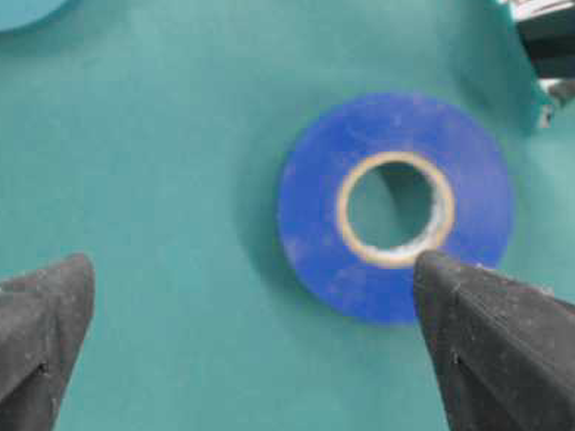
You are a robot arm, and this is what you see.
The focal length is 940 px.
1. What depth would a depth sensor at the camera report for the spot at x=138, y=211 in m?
0.318 m.
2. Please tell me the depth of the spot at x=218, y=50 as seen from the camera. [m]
0.315 m.
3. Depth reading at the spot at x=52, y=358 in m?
0.145 m.
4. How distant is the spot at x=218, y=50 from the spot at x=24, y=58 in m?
0.065 m.
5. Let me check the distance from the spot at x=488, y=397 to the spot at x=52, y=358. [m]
0.067 m.
